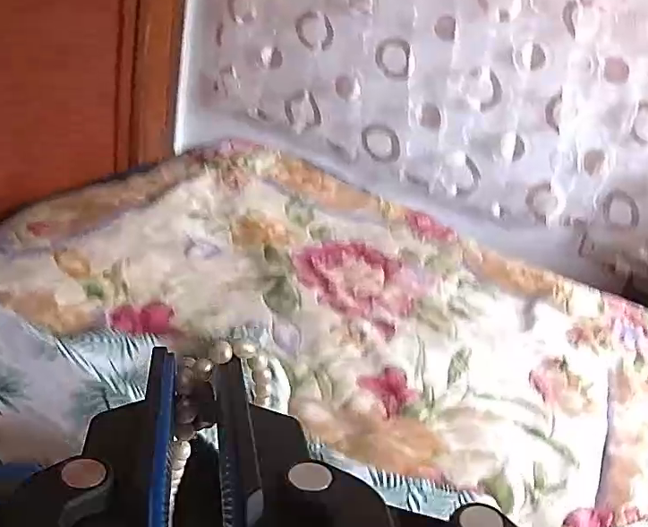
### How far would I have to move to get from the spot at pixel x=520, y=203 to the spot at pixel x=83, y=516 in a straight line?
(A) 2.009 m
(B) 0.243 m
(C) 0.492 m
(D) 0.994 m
A

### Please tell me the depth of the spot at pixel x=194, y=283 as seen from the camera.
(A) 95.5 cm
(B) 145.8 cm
A

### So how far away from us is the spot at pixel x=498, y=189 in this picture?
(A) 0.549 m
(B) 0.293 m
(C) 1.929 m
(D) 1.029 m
C

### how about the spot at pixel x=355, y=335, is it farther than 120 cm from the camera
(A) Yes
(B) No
B

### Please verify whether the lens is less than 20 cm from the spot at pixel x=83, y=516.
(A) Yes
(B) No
A

